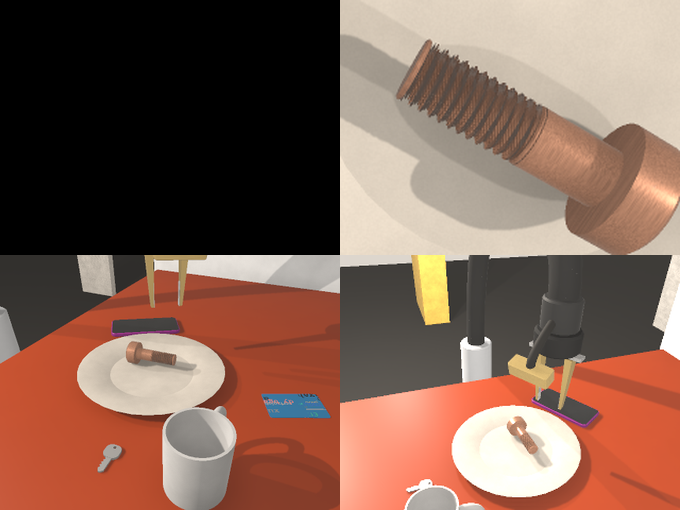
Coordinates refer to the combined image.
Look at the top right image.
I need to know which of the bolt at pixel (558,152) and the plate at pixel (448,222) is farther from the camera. The plate
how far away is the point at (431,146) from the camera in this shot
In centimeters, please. 19.2 cm
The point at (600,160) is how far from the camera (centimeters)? 17.2 cm
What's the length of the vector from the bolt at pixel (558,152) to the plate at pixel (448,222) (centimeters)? 5.3 cm
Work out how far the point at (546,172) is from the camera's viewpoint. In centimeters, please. 17.1 cm
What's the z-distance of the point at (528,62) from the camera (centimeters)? 19.0 cm
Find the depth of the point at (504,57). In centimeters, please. 18.9 cm
